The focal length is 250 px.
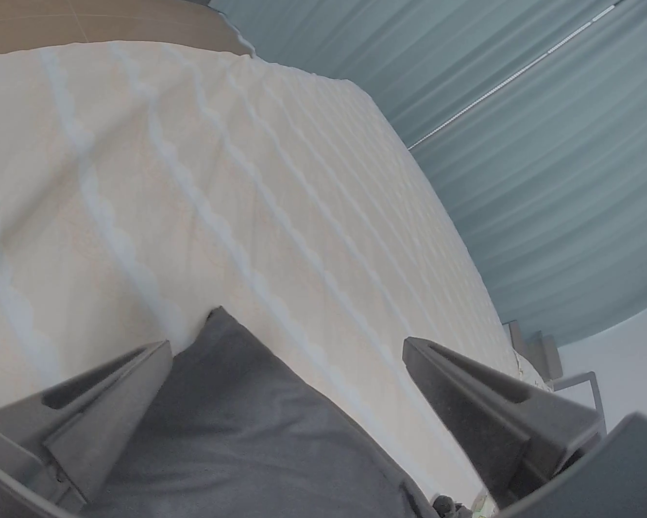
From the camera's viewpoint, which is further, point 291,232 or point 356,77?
point 356,77

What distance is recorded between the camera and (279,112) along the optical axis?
331mm

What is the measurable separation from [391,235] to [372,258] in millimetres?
105

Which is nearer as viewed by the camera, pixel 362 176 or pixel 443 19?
pixel 362 176

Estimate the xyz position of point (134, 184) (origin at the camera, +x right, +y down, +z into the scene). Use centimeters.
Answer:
(-13.7, -5.1, 14.6)

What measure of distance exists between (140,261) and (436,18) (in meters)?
1.472

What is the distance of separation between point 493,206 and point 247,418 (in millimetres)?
1470

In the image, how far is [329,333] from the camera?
0.244 meters

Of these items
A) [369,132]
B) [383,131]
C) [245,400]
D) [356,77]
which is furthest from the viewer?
[356,77]

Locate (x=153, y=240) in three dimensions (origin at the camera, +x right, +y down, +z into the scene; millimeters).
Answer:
(-116, -10, 148)

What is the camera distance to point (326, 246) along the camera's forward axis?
29.2 centimetres

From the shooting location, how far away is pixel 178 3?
0.877 metres

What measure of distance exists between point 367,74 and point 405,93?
0.730ft

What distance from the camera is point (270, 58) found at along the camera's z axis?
47.65 inches

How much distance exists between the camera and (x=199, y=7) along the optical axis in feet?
3.344

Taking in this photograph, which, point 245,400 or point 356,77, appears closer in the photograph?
point 245,400

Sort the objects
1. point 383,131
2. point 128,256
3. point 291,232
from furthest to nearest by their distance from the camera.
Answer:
point 383,131 → point 291,232 → point 128,256

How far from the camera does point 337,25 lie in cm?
99.4

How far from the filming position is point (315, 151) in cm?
36.6

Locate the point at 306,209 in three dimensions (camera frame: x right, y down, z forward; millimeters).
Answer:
(-20, -58, 290)

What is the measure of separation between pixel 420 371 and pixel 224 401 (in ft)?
0.397

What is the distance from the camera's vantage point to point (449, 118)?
1.070 m

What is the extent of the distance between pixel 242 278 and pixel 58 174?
0.505 ft
